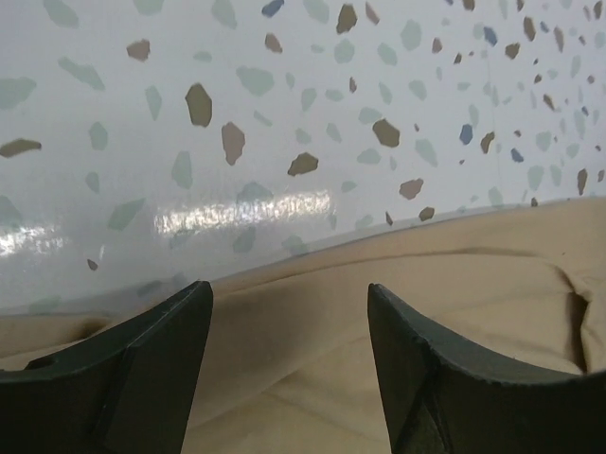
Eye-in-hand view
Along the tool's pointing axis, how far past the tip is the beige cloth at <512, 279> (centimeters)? 6.2 centimeters
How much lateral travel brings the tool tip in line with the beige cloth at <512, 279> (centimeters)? 15.0 centimeters right
